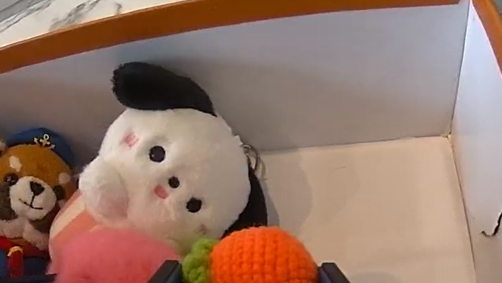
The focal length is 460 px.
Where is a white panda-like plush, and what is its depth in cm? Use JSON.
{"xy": [169, 173], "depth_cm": 19.4}
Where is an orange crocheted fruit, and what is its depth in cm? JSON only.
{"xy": [264, 275], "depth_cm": 12.2}
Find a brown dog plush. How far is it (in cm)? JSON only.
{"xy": [23, 176], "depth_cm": 23.3}
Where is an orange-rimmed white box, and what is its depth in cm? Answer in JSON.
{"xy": [382, 99], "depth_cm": 23.0}
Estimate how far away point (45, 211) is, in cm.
23.1
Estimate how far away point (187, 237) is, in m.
0.200
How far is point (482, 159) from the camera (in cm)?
18.4
